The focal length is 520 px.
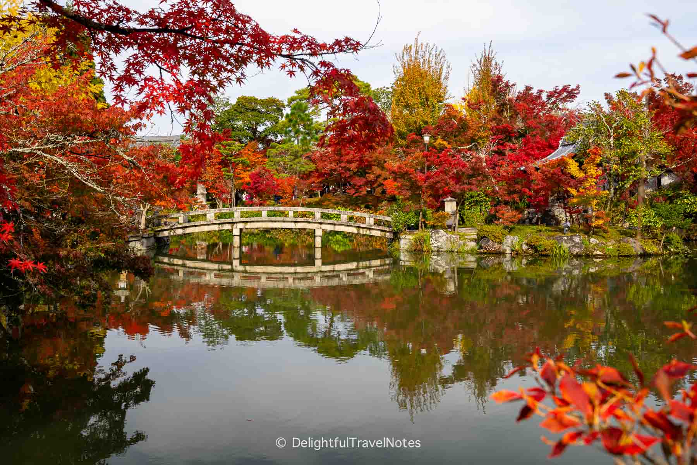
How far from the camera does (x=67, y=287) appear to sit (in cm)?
680

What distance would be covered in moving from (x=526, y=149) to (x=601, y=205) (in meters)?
4.25

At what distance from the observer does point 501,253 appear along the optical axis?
18438 mm

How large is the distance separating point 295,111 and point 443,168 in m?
12.6

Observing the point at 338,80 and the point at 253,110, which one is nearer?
the point at 338,80

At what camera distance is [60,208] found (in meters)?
7.40

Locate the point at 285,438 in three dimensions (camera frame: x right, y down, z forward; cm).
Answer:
(-57, 185, 471)

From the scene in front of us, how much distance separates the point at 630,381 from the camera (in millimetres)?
5883

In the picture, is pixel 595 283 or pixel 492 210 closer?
pixel 595 283

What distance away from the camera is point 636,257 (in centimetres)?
1711

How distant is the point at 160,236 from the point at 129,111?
28.2ft

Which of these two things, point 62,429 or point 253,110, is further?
point 253,110

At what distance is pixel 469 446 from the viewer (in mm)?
4543

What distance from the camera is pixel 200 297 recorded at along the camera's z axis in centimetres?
1111

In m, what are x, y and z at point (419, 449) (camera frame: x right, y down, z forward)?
(0.62, 1.88, 4.52)

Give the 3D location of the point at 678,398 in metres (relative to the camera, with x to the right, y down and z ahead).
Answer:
(3.54, 1.79, 5.61)

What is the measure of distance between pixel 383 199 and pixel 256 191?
22.2 ft

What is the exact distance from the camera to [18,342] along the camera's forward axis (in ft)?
23.8

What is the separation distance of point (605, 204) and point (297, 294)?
44.0 feet

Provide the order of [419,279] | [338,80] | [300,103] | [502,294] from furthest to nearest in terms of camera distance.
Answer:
[300,103], [419,279], [502,294], [338,80]

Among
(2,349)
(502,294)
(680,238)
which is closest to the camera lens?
(2,349)

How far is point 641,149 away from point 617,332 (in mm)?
11573

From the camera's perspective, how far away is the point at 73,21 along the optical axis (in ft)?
14.8
